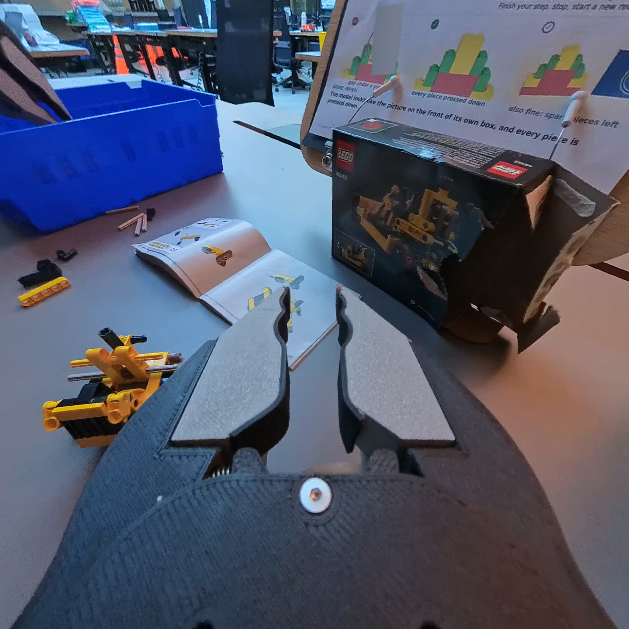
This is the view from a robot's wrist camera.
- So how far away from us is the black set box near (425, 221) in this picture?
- Close to 7.3 in.
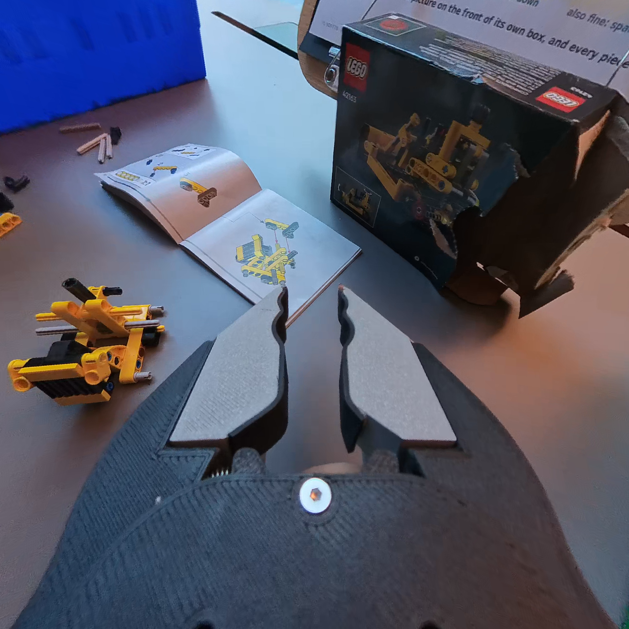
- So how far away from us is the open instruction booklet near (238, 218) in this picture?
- Close to 9.3 in.
